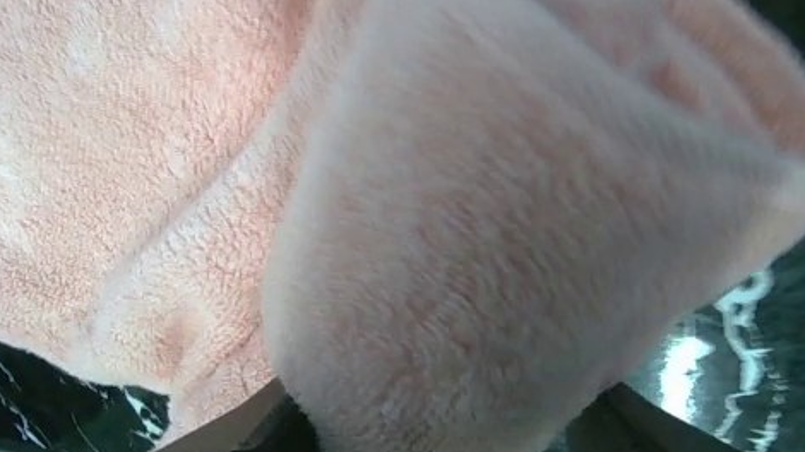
How far is the towel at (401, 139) displaced sideways from the gripper fingers? [m]
=> left: 0.006m
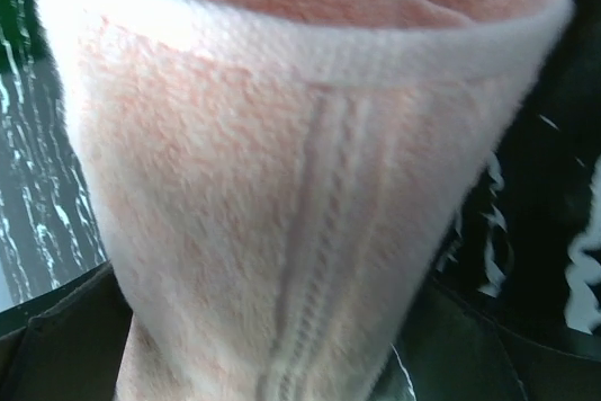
How far is the towel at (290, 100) displaced sideways from the gripper fingers? [m]
=> right: 0.005m
